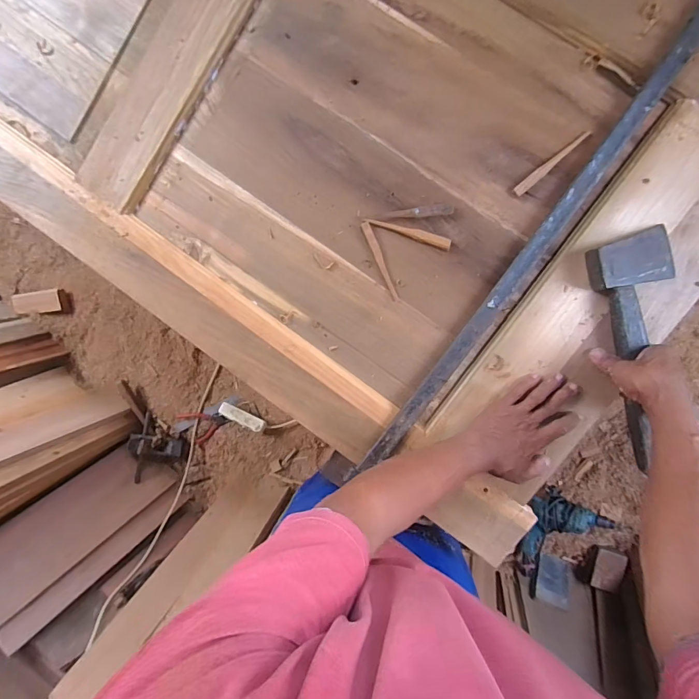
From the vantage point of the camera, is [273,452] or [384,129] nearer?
[384,129]

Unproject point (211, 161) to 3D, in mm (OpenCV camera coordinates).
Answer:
(-222, -302, 649)

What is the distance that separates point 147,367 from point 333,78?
117.3 centimetres

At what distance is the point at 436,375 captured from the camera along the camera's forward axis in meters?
0.617

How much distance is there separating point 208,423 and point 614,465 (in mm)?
1314

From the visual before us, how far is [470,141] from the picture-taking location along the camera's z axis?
0.593 meters

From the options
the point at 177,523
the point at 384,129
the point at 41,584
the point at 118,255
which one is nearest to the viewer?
the point at 384,129

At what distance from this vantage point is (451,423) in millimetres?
626

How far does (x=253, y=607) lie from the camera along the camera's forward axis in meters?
0.243

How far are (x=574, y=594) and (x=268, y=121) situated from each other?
1.481m

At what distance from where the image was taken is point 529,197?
0.587 m

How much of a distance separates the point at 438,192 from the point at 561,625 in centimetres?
126.1

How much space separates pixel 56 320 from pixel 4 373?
0.242 m

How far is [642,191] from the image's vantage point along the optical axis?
56.3cm

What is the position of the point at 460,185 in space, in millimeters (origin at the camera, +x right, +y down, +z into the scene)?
(165, -245, 600)

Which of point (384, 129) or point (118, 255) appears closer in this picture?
point (384, 129)

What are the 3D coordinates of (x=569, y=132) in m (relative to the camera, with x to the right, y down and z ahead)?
(0.312, -0.308, 0.571)

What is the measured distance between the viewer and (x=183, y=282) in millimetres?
665

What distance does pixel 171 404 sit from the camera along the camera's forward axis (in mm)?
1428

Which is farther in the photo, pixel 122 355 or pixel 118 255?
pixel 122 355

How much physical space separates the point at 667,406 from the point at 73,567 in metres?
1.526

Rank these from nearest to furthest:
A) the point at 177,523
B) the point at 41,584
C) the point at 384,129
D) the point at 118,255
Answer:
the point at 384,129 → the point at 118,255 → the point at 41,584 → the point at 177,523

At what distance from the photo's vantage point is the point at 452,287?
2.005 ft
